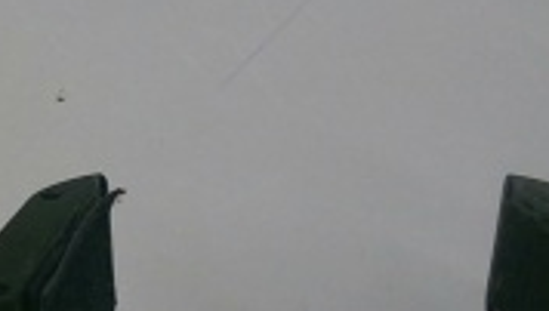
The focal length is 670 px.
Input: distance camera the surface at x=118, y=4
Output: Approximately 29 centimetres
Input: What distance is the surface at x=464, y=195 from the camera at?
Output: Approximately 19 centimetres
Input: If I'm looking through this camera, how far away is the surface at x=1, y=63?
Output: Approximately 27 centimetres
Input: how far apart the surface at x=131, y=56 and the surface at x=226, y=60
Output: Approximately 4 centimetres
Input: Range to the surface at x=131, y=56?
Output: Approximately 26 centimetres
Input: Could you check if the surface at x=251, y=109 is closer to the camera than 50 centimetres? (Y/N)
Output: Y
